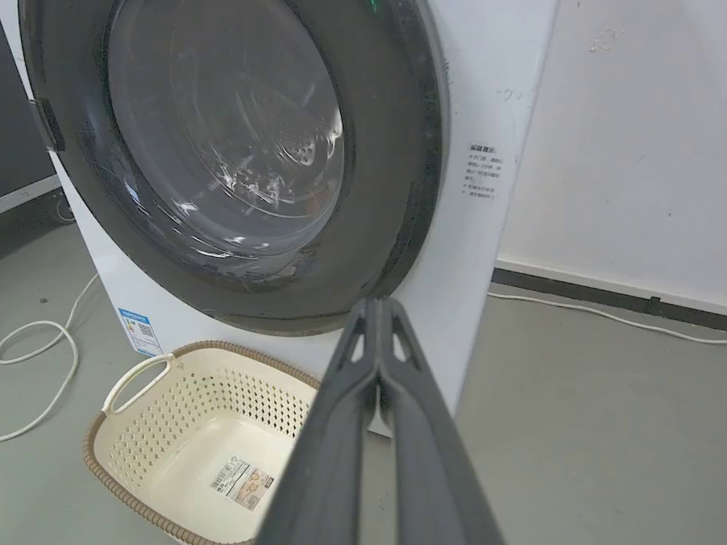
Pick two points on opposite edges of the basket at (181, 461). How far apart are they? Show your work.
True size ≈ 26.1 cm
Edges: (153, 524), (234, 345)
Size in pixels = sqrt((234 - 153)^2 + (524 - 345)^2) = 196 px
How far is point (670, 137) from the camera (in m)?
0.720
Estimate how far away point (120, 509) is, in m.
0.560
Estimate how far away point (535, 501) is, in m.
0.582
